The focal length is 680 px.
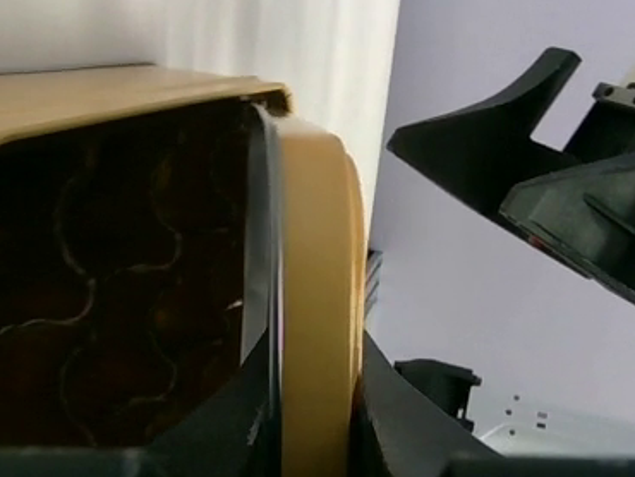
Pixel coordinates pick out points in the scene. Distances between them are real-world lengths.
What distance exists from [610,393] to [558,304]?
148 mm

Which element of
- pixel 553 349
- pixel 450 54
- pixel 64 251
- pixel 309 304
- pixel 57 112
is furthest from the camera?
pixel 553 349

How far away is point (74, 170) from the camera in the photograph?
8.88 inches

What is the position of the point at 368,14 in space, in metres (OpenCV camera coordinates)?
(0.046, -0.203, 0.612)

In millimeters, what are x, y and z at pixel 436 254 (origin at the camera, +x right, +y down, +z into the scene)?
(165, 23, 931)

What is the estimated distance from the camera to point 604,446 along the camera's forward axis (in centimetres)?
57.0

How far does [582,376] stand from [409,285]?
26.8 centimetres

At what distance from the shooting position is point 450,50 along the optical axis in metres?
0.841

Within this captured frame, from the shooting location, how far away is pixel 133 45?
25.2 cm

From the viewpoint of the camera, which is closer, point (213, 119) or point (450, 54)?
point (213, 119)

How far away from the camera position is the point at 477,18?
82.0cm

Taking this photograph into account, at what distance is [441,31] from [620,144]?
21.04 inches

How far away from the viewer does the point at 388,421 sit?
0.282ft

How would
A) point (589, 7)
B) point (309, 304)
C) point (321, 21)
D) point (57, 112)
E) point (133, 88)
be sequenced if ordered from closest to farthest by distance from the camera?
1. point (309, 304)
2. point (57, 112)
3. point (133, 88)
4. point (321, 21)
5. point (589, 7)

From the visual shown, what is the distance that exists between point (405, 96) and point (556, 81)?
522mm

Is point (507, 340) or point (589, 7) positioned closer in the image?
point (589, 7)

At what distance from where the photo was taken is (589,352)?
2.967 feet

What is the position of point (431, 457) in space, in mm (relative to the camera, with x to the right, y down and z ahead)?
(12, 24, 73)

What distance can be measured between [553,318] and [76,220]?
2.607ft

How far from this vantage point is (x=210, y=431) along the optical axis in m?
0.083

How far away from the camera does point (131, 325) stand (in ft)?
0.833

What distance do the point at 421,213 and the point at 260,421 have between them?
846mm

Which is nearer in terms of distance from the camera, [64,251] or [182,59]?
[64,251]
